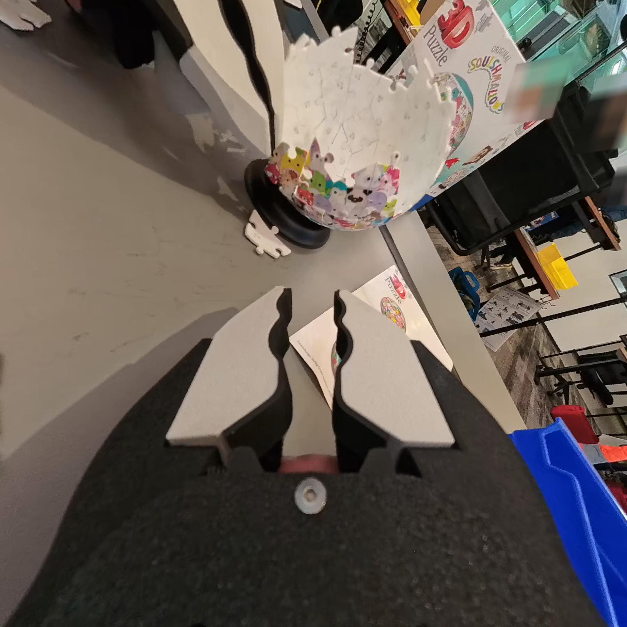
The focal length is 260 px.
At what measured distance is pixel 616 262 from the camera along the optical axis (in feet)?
13.29

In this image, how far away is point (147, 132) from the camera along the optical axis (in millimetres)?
166

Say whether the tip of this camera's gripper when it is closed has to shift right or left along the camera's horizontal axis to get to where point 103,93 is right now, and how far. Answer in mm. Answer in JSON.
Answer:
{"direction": "left", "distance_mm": 124}

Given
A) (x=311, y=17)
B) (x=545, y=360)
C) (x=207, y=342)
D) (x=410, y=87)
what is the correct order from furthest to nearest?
(x=545, y=360)
(x=311, y=17)
(x=410, y=87)
(x=207, y=342)

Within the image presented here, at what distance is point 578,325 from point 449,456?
6.48 metres

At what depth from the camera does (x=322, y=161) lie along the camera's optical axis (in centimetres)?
15.2

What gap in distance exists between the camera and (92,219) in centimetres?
12.7

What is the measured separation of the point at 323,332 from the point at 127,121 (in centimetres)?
18.4

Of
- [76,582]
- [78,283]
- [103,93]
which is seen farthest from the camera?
[103,93]

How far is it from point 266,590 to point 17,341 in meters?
0.12

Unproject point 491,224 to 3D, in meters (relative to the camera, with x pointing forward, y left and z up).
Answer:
(1.459, -0.986, 0.495)

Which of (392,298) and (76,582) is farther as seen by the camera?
(392,298)

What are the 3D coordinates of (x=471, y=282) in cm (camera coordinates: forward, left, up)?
(206.3, -124.1, 24.0)

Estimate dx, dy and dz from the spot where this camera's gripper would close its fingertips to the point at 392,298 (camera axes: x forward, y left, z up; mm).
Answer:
(152, -89, 6)

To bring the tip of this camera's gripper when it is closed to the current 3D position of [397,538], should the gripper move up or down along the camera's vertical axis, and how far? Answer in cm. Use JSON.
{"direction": "down", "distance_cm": 4.8}

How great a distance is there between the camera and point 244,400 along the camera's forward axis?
7.1cm

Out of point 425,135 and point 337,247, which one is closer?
point 425,135

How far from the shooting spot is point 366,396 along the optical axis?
0.07 meters

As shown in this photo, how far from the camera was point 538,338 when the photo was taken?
174.41 inches

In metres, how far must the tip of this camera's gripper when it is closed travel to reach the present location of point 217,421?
0.09

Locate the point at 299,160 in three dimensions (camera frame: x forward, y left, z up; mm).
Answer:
(155, 8, 90)

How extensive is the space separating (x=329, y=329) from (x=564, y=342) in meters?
6.64

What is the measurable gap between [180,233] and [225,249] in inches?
1.08

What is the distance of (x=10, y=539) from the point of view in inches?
3.14

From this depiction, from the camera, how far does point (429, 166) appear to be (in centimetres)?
18.0

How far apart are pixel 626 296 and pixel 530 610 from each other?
5.877 ft

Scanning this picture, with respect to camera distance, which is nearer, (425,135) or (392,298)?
(425,135)
